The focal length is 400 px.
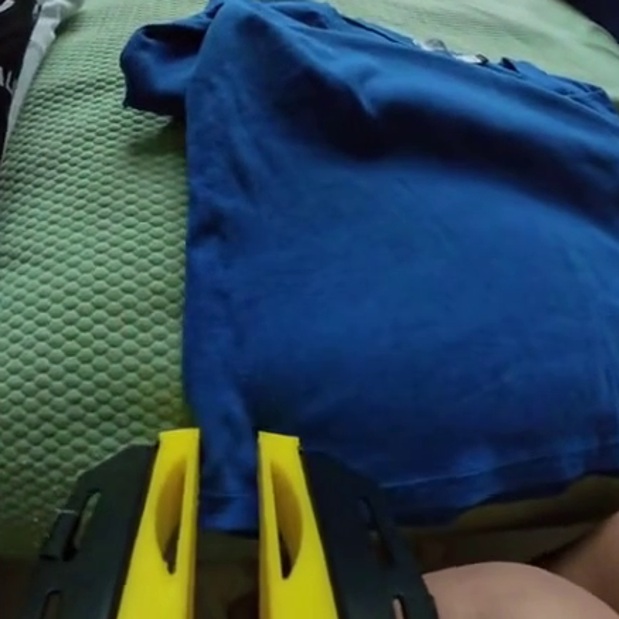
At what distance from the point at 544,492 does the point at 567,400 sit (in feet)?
0.169

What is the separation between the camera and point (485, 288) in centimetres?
20.3

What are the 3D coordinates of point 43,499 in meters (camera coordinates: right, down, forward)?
(-0.124, 0.081, 0.141)

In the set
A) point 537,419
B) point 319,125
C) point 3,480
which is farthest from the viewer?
point 319,125

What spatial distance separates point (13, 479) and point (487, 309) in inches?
9.66

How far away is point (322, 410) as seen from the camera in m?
0.164

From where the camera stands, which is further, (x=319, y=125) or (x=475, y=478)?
(x=319, y=125)

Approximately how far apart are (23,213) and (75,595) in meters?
0.207

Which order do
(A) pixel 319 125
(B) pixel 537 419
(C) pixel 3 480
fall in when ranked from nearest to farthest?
1. (C) pixel 3 480
2. (B) pixel 537 419
3. (A) pixel 319 125

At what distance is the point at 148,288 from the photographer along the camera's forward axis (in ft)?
0.585

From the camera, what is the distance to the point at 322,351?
16.9 cm

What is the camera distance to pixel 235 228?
19.2 cm

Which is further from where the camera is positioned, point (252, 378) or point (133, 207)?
point (133, 207)

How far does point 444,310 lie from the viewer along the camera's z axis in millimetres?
191

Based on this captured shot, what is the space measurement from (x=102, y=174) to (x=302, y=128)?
110mm

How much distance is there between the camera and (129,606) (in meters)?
0.053

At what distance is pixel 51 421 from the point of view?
14.7cm

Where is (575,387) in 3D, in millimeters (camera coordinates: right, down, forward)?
(145, 29, 193)

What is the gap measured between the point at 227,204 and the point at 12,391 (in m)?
0.134

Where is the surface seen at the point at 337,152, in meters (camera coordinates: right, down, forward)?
(0.018, -0.088, 0.224)

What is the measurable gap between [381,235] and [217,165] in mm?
88

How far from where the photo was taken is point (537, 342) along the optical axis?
0.196 m
